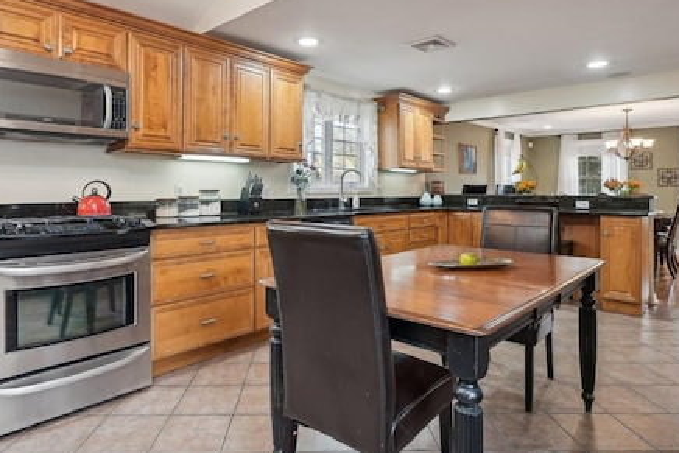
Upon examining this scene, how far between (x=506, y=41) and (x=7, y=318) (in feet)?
12.1

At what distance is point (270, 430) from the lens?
2.11 m

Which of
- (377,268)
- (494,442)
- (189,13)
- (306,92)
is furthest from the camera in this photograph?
(306,92)

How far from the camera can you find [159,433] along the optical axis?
2.05 m

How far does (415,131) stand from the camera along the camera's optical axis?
516 centimetres

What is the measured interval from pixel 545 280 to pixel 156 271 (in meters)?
2.02

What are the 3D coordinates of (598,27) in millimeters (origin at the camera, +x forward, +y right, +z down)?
(3165, 1858, -1439)

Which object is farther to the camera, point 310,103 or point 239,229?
point 310,103

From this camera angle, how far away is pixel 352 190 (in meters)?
4.80

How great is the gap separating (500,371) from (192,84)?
2.72 meters

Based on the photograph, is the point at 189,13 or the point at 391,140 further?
the point at 391,140

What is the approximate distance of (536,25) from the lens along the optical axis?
10.2ft

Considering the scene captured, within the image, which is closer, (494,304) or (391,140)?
(494,304)

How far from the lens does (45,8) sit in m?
2.29

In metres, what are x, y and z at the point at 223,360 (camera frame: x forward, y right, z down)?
(2.92, -0.76, 0.86)

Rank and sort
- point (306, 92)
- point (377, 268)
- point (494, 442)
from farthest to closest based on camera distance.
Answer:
point (306, 92), point (494, 442), point (377, 268)

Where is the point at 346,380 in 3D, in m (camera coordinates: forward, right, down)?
(1.29, 0.02, 0.44)

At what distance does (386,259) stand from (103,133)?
179cm

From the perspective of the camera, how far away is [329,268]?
1222mm

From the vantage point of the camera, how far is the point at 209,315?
111 inches

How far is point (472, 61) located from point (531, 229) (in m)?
2.07

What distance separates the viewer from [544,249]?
250cm

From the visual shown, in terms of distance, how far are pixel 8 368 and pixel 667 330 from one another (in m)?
4.36
